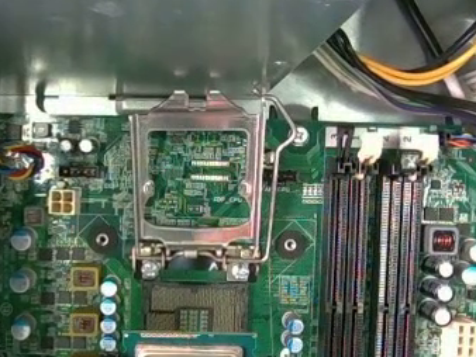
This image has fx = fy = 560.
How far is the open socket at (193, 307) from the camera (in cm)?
22.3
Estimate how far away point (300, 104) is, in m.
0.229
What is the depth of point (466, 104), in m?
0.209
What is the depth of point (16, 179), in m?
0.224
